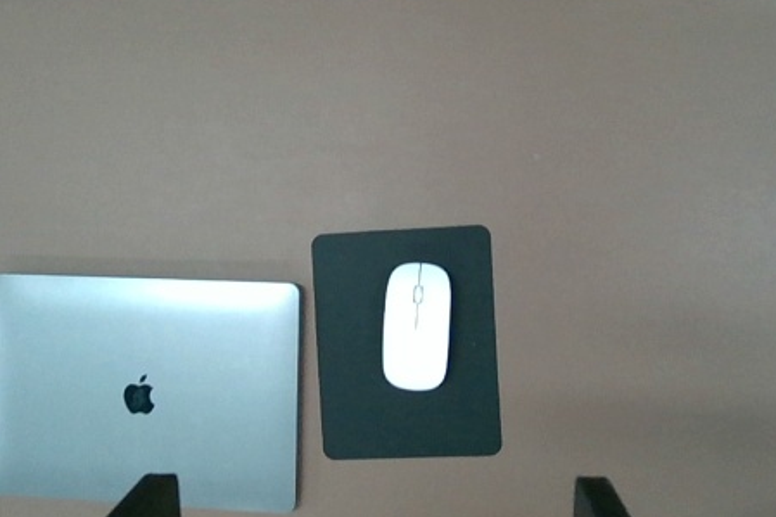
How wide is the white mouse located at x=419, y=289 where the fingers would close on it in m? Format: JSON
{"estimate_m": 0.057}
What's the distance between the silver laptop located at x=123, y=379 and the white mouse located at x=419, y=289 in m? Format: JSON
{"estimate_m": 0.291}
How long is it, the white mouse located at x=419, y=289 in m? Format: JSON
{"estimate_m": 0.112}
